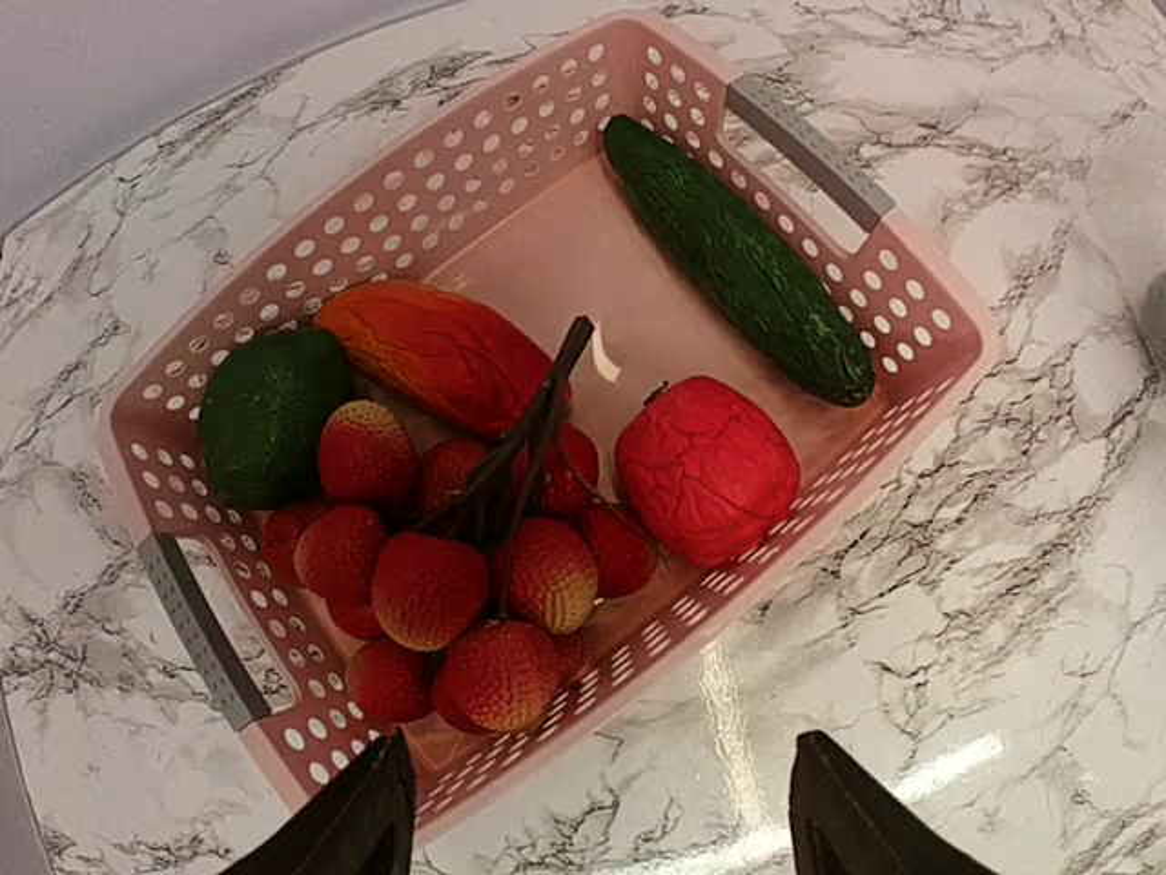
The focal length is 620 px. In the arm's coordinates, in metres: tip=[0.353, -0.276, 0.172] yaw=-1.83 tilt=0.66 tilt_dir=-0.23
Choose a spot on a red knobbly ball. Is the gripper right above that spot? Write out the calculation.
Red knobbly ball: pixel (625, 555)
Spot straight below the gripper: (609, 693)
Error right in the image ~ 0.006 m
Error up in the image ~ 0.043 m
Image right, in the arm's axes = (cos(yaw), sin(yaw)) = (cos(-1.83), sin(-1.83)) = (-0.256, -0.967)
Image up, in the arm's axes = (-sin(yaw), cos(yaw)) = (0.967, -0.256)
Move = error right * image right + error up * image up = 0.006 * (-0.256, -0.967) + 0.043 * (0.967, -0.256) = (0.040, -0.017) m
New position = tip + move = (0.353, -0.276) + (0.040, -0.017) = (0.393, -0.293) m
Length of the move = sqrt(0.040**2 + (-0.017)**2) = 0.043 m
Lined up (within 0.02 m)? 0.043 >= 0.02, so no
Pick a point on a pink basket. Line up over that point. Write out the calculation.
Pink basket: pixel (496, 205)
Spot straight below the gripper: (609, 693)
Error right in the image ~ -0.050 m
Error up in the image ~ 0.208 m
Image right, in the arm's axes = (cos(yaw), sin(yaw)) = (cos(-1.83), sin(-1.83)) = (-0.256, -0.967)
Image up, in the arm's axes = (-sin(yaw), cos(yaw)) = (0.967, -0.256)
Move = error right * image right + error up * image up = -0.050 * (-0.256, -0.967) + 0.208 * (0.967, -0.256) = (0.214, -0.005) m
New position = tip + move = (0.353, -0.276) + (0.214, -0.005) = (0.567, -0.281) m
Length of the move = sqrt(0.214**2 + (-0.005)**2) = 0.214 m
Lined up to begin with (within 0.02 m)? 0.214 >= 0.02, so no
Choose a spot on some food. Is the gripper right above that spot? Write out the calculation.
Food: pixel (711, 232)
Spot straight below the gripper: (609, 693)
Error right in the image ~ 0.046 m
Error up in the image ~ 0.173 m
Image right, in the arm's axes = (cos(yaw), sin(yaw)) = (cos(-1.83), sin(-1.83)) = (-0.256, -0.967)
Image up, in the arm's axes = (-sin(yaw), cos(yaw)) = (0.967, -0.256)
Move = error right * image right + error up * image up = 0.046 * (-0.256, -0.967) + 0.173 * (0.967, -0.256) = (0.156, -0.089) m
New position = tip + move = (0.353, -0.276) + (0.156, -0.089) = (0.509, -0.365) m
Length of the move = sqrt(0.156**2 + (-0.089)**2) = 0.180 m
Lined up (within 0.02 m)? 0.180 >= 0.02, so no
